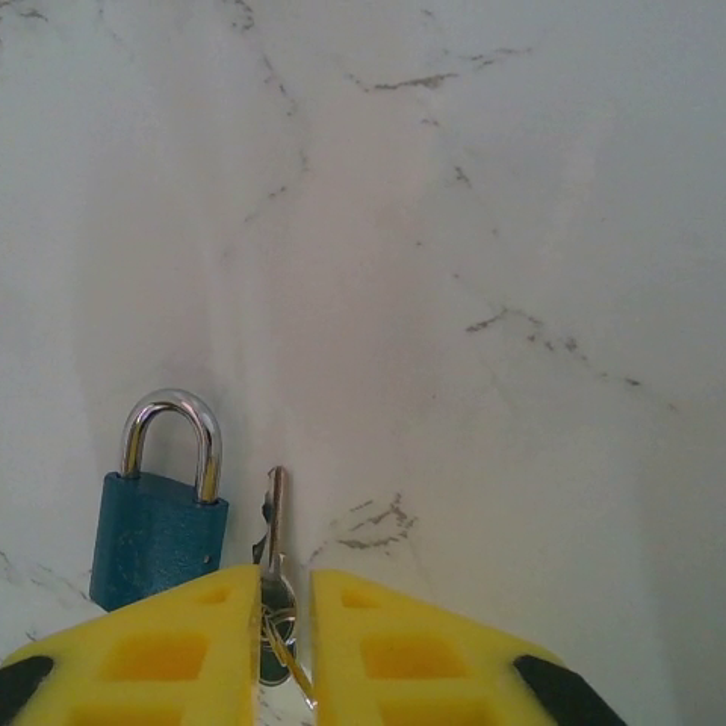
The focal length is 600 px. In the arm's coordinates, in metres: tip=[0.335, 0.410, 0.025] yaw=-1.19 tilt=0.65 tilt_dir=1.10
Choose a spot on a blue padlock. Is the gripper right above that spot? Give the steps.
Blue padlock: at (158, 530)
Spot straight below the gripper: (309, 581)
Gap right in the picture ≈ -0.025 m
Gap up in the picture ≈ 0.009 m
Picture right, in the arm's axes = (cos(yaw), sin(yaw)) = (cos(-1.19), sin(-1.19)) = (0.372, -0.928)
Picture up, in the arm's axes = (-sin(yaw), cos(yaw)) = (0.928, 0.372)
Move = gap right · picture right + gap up · picture up = -0.025 · (0.372, -0.928) + 0.009 · (0.928, 0.372) = (-0.001, 0.027) m
Goal = tip + move = (0.335, 0.410) + (-0.001, 0.027) = (0.334, 0.437) m
Distance to move = √((-0.001)² + 0.027²) = 0.027 m
Lined up (within 0.02 m)? 0.027 ≥ 0.02, so no
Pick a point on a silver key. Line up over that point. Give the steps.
Silver key: at (276, 522)
Spot straight below the gripper: (309, 581)
Gap right in the picture ≈ -0.006 m
Gap up in the picture ≈ 0.010 m
Picture right, in the arm's axes = (cos(yaw), sin(yaw)) = (cos(-1.19), sin(-1.19)) = (0.372, -0.928)
Picture up, in the arm's axes = (-sin(yaw), cos(yaw)) = (0.928, 0.372)
Move = gap right · picture right + gap up · picture up = -0.006 · (0.372, -0.928) + 0.010 · (0.928, 0.372) = (0.007, 0.009) m
Goal = tip + move = (0.335, 0.410) + (0.007, 0.009) = (0.342, 0.419) m
Distance to move = √(0.007² + 0.009²) = 0.011 m
Already lined up (within 0.02 m)? 0.011 < 0.02, so yes
